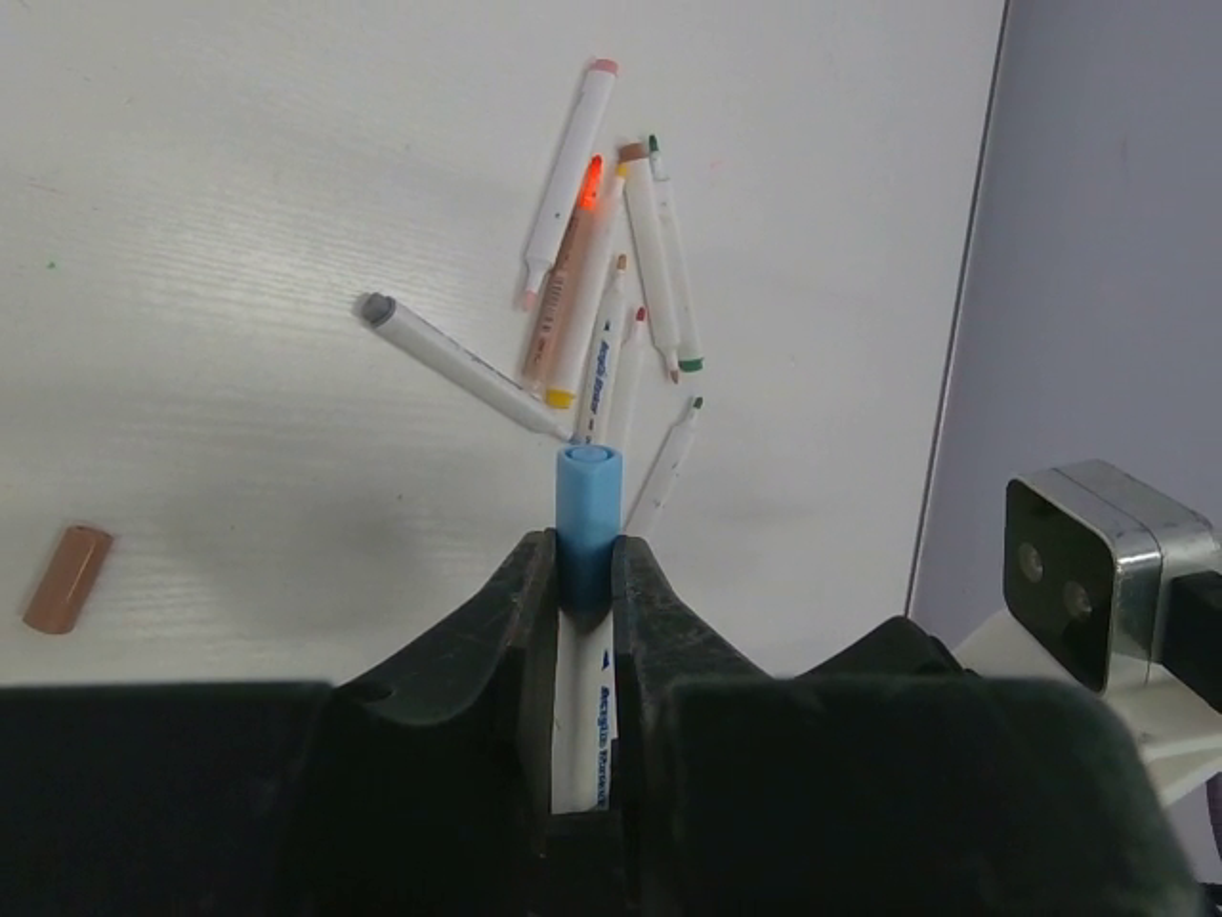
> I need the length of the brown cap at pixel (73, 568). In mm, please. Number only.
32
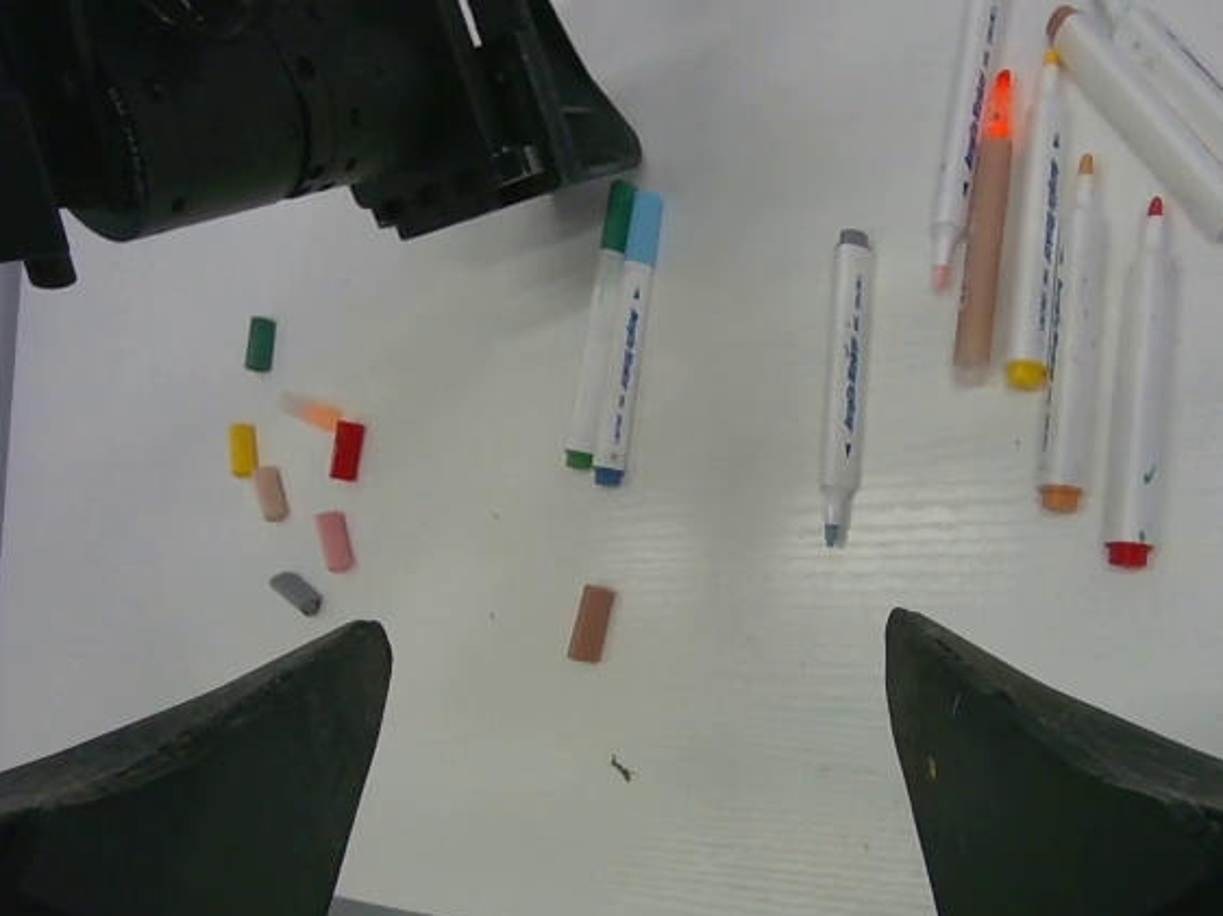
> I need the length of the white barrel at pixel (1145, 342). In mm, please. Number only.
106
